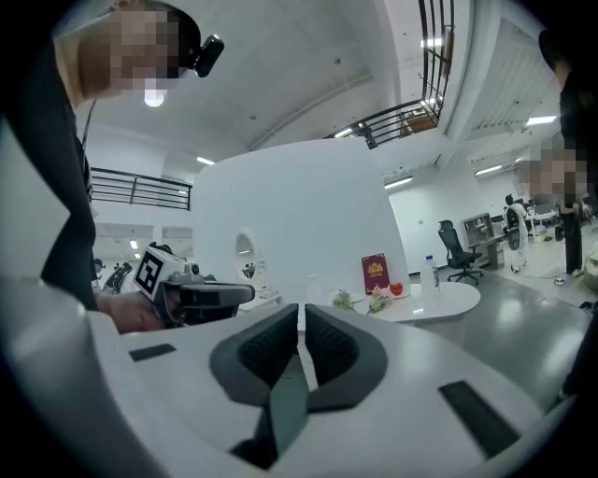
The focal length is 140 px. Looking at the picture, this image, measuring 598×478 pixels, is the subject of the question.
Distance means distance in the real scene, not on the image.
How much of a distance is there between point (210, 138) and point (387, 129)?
5232 millimetres

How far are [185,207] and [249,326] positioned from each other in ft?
14.856

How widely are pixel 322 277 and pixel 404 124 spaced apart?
3562mm

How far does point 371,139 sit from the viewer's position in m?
2.483

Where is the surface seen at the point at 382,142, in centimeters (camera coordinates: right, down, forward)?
(168.7, -190.8, 233.1)

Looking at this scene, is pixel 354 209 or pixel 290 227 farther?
pixel 290 227

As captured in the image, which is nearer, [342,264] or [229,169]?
[342,264]

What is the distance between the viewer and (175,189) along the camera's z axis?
2975 mm

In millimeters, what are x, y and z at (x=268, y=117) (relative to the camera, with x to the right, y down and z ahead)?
(-1049, -3929, 3804)

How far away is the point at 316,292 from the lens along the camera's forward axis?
0.879 metres

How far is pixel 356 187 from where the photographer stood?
1.122 meters

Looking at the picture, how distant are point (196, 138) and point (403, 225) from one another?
654.1 cm

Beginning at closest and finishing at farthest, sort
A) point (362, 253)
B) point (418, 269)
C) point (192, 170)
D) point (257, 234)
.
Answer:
point (362, 253) → point (257, 234) → point (418, 269) → point (192, 170)

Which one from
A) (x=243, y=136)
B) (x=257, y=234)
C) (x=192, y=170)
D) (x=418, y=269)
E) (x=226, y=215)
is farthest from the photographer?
(x=243, y=136)

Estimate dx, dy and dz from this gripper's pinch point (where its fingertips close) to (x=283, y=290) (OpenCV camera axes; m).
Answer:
(-0.176, 0.557, 1.369)

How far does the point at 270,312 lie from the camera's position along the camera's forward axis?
0.088m

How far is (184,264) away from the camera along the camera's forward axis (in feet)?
0.660

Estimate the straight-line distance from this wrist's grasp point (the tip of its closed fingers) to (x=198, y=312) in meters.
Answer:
0.181

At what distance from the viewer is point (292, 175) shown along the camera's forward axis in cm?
147.9

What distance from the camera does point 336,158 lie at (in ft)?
3.993

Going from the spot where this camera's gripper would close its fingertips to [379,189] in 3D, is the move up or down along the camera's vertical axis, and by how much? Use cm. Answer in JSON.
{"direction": "up", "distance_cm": 42.1}

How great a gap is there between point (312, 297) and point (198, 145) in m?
5.367

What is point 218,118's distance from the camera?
3.349 metres

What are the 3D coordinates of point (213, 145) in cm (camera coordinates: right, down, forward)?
(-294.2, -306.5, 384.8)

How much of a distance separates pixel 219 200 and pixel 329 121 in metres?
4.518

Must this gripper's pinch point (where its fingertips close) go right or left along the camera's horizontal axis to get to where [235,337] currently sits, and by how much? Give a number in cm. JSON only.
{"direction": "left", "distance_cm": 2.1}

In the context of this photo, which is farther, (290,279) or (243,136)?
(243,136)
